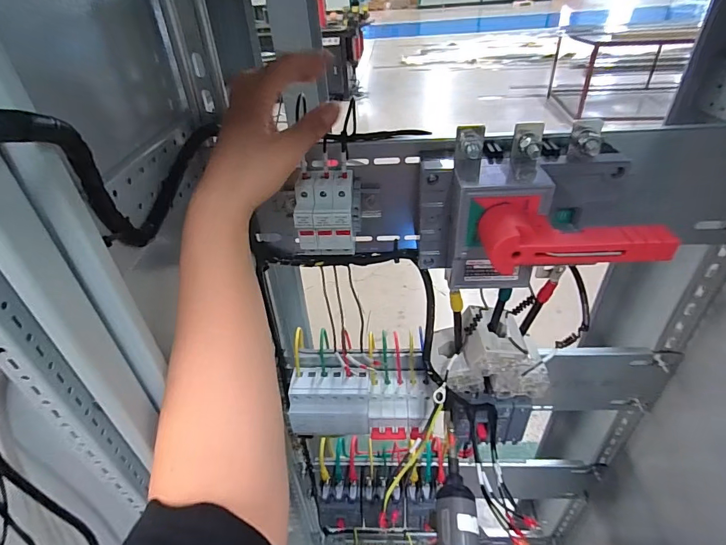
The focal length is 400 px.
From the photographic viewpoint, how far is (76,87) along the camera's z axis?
1.155 ft

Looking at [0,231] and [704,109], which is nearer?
[0,231]

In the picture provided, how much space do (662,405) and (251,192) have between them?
0.657 metres

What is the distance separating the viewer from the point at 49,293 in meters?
0.213

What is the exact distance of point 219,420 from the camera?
27.7cm

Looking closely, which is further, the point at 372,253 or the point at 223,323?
the point at 372,253

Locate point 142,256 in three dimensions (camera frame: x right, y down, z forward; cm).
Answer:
(-16.5, -1.2, 30.1)

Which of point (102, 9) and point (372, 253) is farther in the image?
point (372, 253)

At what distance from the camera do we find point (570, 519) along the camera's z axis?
0.852 metres

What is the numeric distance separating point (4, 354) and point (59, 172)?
0.117 metres

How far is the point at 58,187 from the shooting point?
208mm

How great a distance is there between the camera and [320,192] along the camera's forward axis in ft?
1.246

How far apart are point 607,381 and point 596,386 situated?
1.7 cm

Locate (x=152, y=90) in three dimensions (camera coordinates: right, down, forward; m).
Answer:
(-0.199, -0.172, 0.381)

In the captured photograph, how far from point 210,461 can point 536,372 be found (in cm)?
37.3

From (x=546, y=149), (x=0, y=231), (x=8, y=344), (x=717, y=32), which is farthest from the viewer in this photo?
(x=717, y=32)

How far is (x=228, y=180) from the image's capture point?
285 millimetres

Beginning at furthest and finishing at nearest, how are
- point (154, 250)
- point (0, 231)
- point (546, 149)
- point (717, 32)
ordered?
point (717, 32) > point (546, 149) > point (154, 250) > point (0, 231)

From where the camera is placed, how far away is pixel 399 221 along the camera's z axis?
1.470ft

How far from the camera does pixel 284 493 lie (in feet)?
0.996

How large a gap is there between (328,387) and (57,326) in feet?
1.218

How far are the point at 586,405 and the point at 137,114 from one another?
2.378 feet

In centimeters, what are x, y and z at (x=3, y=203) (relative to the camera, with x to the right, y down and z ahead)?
(-16.5, -3.1, 18.5)
